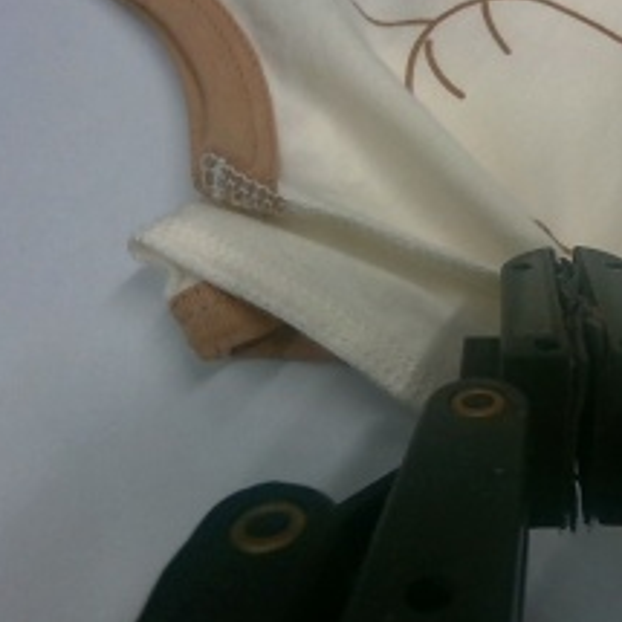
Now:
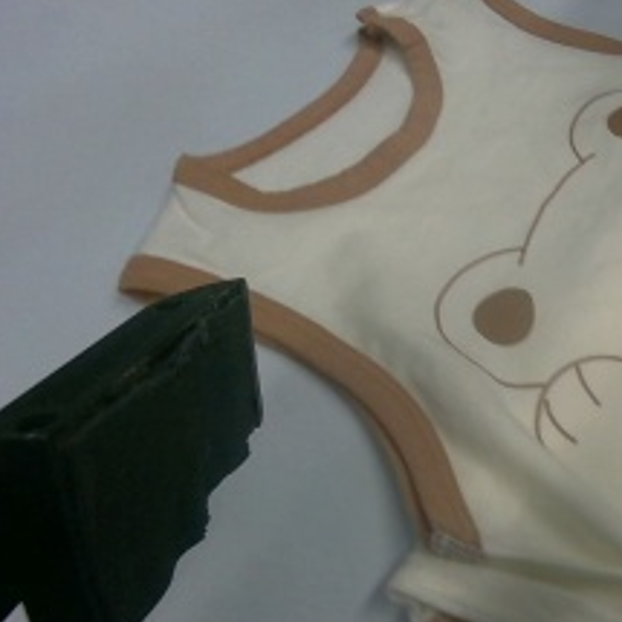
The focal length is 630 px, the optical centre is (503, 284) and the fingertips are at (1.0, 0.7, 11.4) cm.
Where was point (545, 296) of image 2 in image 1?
out of view
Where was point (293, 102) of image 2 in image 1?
out of view
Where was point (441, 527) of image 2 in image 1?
[217, 151]
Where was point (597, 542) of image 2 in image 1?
[466, 220]
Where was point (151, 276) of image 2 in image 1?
out of view
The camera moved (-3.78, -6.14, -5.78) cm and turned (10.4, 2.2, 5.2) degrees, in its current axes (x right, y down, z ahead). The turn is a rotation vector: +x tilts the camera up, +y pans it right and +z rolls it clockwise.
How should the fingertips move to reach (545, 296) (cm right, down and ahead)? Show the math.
Match in image 1: out of view, so can't triangulate
Depth by eye ≈ 21.9 cm
Right of the camera = (x - centre x) · depth / focal length = (545 - 503) · 21.9 / 630 = 1.5 cm
Down from the camera = (y - centre y) · depth / focal length = (296 - 284) · 21.9 / 630 = 0.4 cm
From the fingertips = (right, down, depth) - fingertips = (1.5, 0.4, 21.9) - (1.0, 0.7, 11.4) = (0.5, -0.3, 10.5) cm
Would the fingertips close on that exact spot? no
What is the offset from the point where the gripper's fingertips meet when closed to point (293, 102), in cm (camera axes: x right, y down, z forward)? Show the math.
Match in image 1: out of view, so can't triangulate
Depth by eye ≈ 26.8 cm
Right of the camera = (x - centre x) · depth / focal length = (293 - 503) · 26.8 / 630 = -8.9 cm
Down from the camera = (y - centre y) · depth / focal length = (102 - 284) · 26.8 / 630 = -7.7 cm
From the fingertips = (right, down, depth) - fingertips = (-8.9, -7.7, 26.8) - (1.0, 0.7, 11.4) = (-9.9, -8.4, 15.4) cm
Would the fingertips close on that exact spot? no
